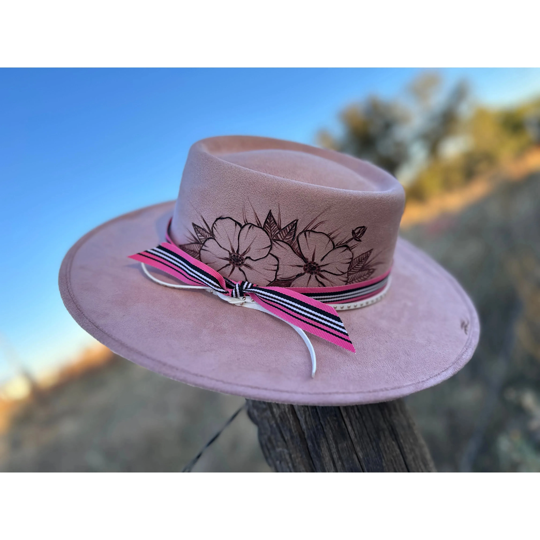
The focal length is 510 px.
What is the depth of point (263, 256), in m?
0.426
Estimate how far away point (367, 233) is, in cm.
43.7
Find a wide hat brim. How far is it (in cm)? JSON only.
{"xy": [266, 341], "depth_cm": 41.0}
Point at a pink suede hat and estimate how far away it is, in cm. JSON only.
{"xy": [279, 273], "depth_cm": 43.0}
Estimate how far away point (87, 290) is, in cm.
44.0
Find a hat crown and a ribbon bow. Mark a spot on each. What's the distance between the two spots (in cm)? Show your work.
Hat crown: pixel (285, 213), depth ≈ 40.9 cm
Ribbon bow: pixel (261, 296), depth ≈ 42.2 cm
Offset in the image plane ≈ 7.0 cm
Depth offset = 42.2 − 40.9 = 1.3 cm
Distance = √(offset in the image plane² + depth offset²) = √(7.0² + 1.3²) = 7.1 cm
